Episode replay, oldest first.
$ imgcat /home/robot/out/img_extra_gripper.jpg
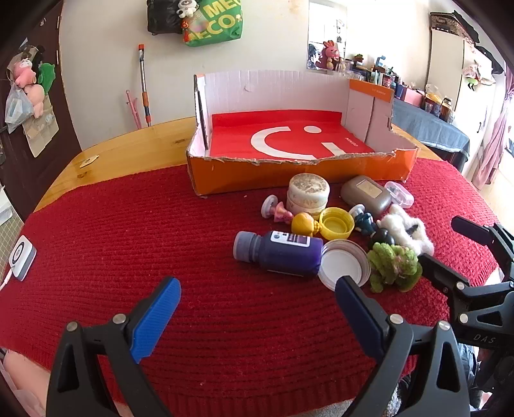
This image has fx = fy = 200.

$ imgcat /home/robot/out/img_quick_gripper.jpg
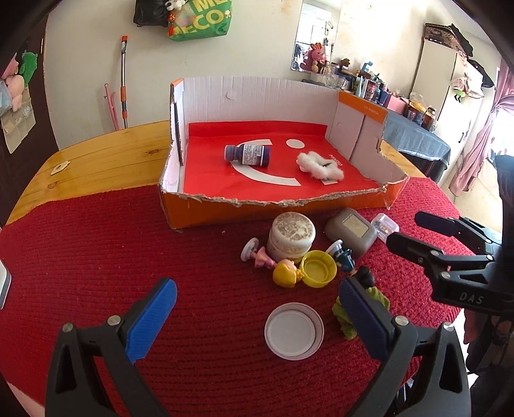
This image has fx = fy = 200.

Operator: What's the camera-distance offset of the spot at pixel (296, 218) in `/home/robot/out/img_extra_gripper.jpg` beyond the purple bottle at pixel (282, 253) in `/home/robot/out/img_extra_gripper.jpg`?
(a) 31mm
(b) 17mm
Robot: (a) 31mm
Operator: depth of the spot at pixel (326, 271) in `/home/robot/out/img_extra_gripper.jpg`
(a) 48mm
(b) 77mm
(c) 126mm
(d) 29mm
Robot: (c) 126mm
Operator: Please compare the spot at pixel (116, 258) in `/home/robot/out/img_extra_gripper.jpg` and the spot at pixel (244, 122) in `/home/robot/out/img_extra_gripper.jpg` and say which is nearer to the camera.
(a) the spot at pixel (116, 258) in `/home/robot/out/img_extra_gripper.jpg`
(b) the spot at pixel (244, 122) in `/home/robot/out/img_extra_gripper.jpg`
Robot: (a) the spot at pixel (116, 258) in `/home/robot/out/img_extra_gripper.jpg`
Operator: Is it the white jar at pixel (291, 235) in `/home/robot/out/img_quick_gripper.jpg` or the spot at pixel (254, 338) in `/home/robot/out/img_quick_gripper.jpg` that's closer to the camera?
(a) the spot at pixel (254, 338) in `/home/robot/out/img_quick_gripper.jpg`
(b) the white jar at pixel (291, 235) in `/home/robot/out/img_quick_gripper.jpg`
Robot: (a) the spot at pixel (254, 338) in `/home/robot/out/img_quick_gripper.jpg`
